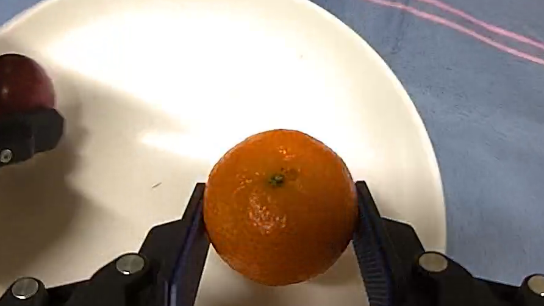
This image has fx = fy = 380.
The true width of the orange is 4.2 centimetres.
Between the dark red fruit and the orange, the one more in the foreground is the orange.
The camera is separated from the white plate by 19.3 centimetres.
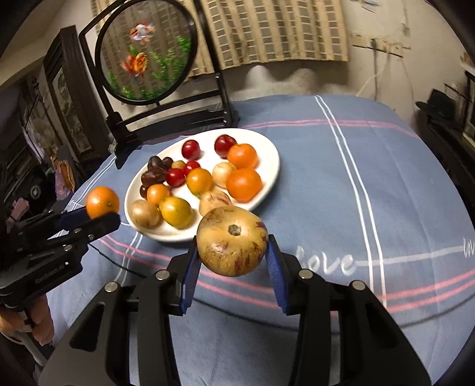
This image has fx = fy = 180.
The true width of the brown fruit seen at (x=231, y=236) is 4.2 centimetres.
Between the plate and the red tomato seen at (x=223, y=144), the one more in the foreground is the plate.
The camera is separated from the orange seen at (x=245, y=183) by 21.5 centimetres.
